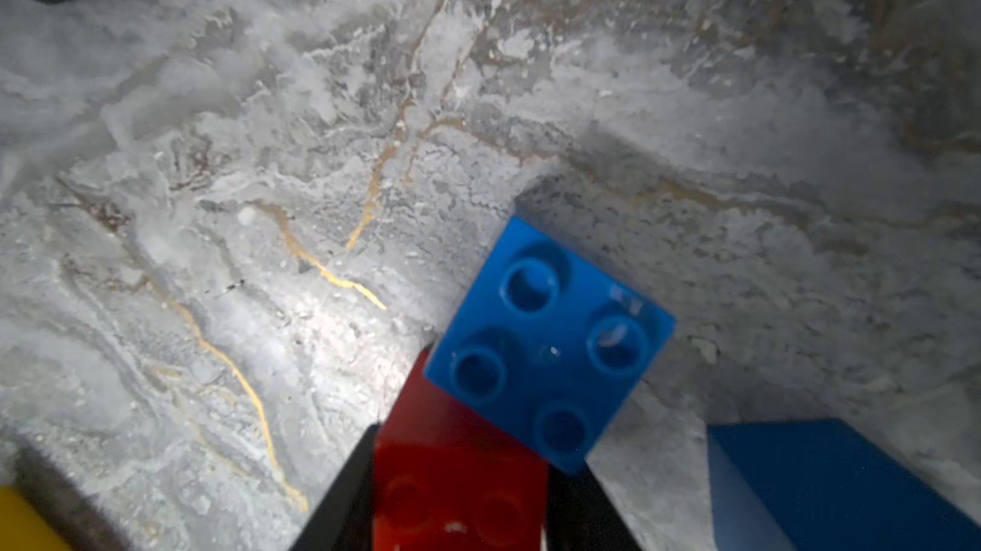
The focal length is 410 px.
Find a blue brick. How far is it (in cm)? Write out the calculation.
Position in the image: (547, 348)
Endpoints: (466, 296), (625, 398)
Size in pixels = √((625 − 466)² + (398 − 296)²) = 189 px
Real size ≈ 3.1 cm
Depth = focal length × real size ÷ size in pixels = 410 × 3.1 ÷ 189 = 6.7 cm
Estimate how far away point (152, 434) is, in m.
0.13
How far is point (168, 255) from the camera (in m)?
0.12
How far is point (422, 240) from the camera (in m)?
0.11
